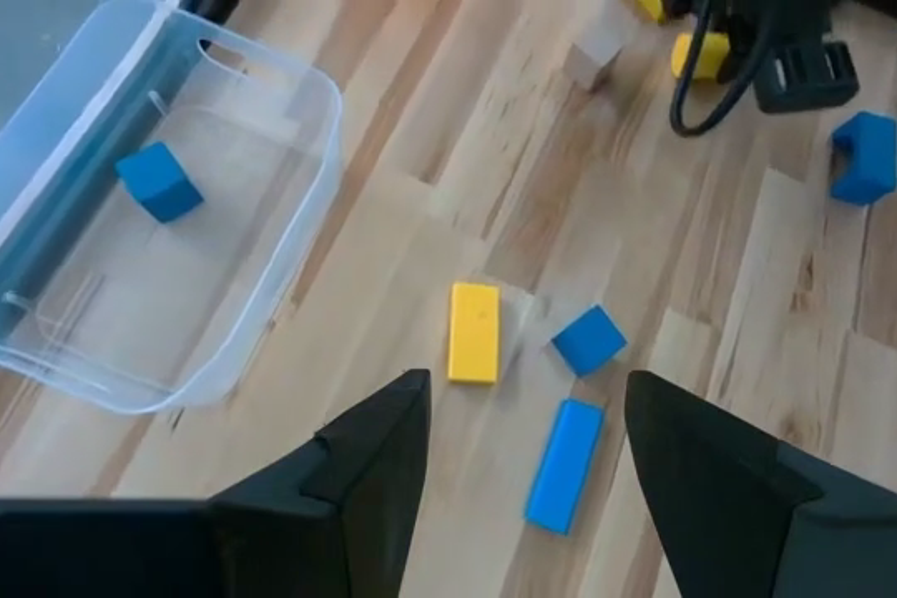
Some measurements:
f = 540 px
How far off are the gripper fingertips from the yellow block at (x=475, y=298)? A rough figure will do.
The separation between the fingertips and the yellow block at (x=475, y=298) measures 229 millimetres.

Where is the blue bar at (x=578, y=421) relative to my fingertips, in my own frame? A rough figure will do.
Relative to the jaws and in their own frame, the blue bar at (x=578, y=421) is 44 millimetres right, 122 millimetres down and 186 millimetres forward.

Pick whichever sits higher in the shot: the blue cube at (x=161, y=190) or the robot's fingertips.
In the shot, the blue cube at (x=161, y=190) appears higher than the robot's fingertips.

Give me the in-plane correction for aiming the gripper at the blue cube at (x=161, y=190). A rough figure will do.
You point straight at the blue cube at (x=161, y=190) after moving 198 millimetres left and 12 millimetres up.

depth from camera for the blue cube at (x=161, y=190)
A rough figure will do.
From the viewpoint of this photo, the blue cube at (x=161, y=190) is 305 millimetres away.

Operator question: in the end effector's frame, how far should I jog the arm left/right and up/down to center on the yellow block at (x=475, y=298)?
The in-plane displacement from the gripper axis to the yellow block at (x=475, y=298) amounts to 19 millimetres left and 56 millimetres down.

